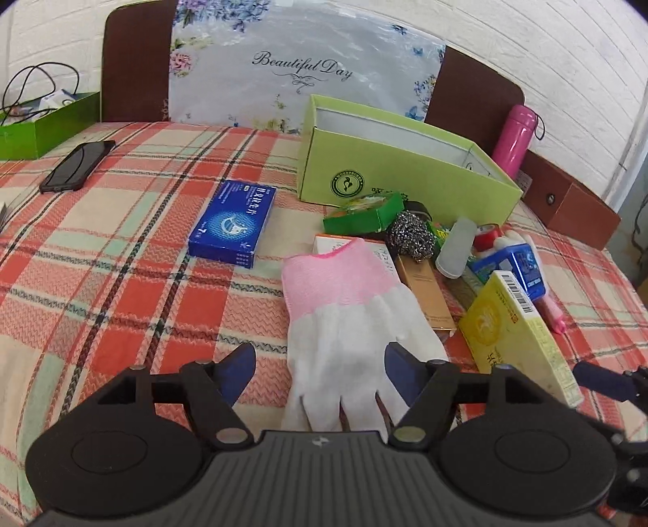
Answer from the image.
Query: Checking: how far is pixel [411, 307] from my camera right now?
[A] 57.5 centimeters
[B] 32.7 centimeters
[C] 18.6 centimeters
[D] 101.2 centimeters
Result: C
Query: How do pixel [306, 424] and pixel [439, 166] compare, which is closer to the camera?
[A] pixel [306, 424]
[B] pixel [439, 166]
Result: A
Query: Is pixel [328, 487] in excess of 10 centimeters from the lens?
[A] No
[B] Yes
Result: A
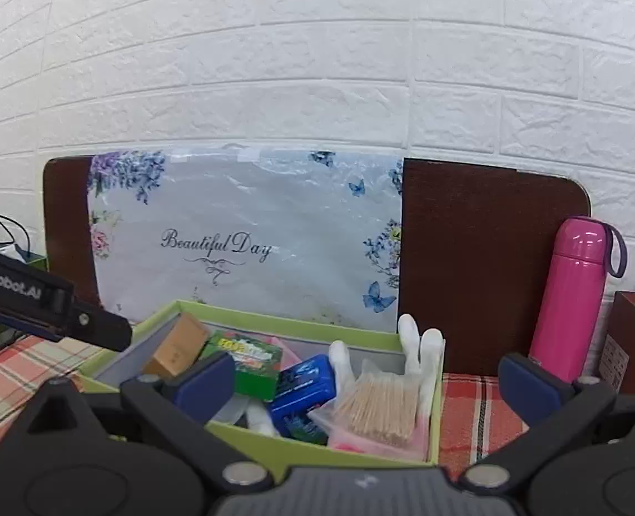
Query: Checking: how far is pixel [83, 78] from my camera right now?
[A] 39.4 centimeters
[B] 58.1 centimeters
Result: B
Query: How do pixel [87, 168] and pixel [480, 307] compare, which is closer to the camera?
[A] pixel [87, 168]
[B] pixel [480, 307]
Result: B
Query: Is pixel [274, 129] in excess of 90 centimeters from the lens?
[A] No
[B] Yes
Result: A
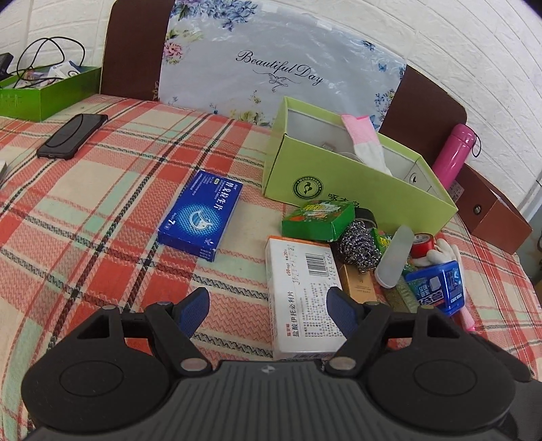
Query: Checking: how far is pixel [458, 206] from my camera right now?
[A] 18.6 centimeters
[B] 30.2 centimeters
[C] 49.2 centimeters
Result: C
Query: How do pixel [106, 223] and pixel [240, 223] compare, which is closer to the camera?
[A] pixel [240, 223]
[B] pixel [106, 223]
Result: B
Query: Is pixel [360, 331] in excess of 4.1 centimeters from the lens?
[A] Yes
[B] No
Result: A
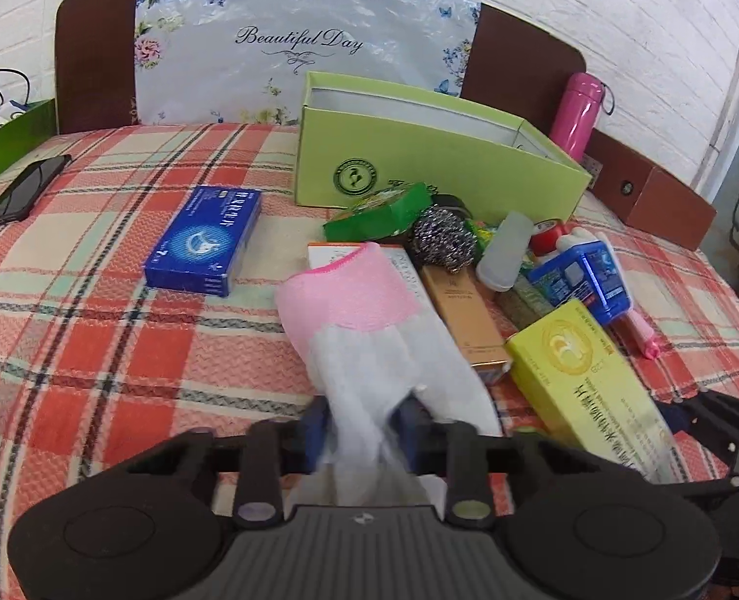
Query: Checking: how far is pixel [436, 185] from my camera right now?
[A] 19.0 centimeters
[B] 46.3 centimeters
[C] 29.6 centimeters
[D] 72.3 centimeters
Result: C
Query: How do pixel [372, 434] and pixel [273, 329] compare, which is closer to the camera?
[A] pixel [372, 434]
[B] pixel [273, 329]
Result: A
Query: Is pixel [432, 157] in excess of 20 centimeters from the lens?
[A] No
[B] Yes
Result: B
